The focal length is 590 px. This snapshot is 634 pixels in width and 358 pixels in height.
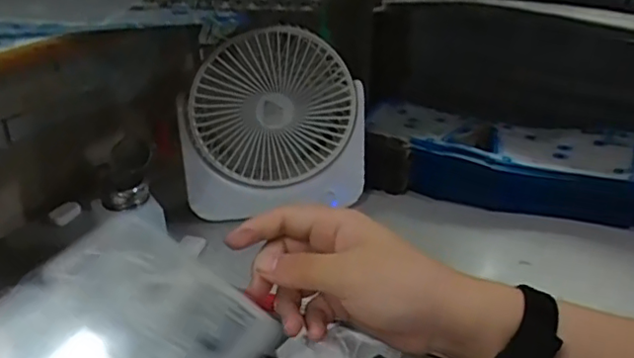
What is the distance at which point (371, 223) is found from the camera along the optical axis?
14.43 inches

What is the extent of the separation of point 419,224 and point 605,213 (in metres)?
0.199

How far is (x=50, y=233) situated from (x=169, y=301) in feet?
1.084

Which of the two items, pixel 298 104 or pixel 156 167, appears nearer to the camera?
pixel 298 104

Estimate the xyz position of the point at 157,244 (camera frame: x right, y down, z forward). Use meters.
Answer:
(-0.100, 0.041, 0.366)

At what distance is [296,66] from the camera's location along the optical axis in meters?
0.570

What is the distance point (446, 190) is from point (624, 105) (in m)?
0.261

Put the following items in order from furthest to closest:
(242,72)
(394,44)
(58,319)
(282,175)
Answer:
(394,44) → (282,175) → (242,72) → (58,319)

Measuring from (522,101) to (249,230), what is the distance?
1.796 feet

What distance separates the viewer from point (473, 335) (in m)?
0.346

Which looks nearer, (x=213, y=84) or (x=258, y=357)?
(x=258, y=357)

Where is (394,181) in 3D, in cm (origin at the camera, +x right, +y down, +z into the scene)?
(9.1, 0.3, 68.7)

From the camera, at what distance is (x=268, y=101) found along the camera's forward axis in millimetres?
585

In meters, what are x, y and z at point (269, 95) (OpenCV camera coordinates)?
(-0.048, -0.083, 0.584)

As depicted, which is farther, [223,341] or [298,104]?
[298,104]

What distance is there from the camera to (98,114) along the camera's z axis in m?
0.739

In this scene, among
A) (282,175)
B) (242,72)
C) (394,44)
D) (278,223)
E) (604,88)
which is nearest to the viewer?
(278,223)

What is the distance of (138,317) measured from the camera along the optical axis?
331mm

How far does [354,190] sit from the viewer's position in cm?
65.0

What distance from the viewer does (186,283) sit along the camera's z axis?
0.355m

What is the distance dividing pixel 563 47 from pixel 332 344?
1.572 ft

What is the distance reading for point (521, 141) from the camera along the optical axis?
70.2cm

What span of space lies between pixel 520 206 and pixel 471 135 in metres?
0.100
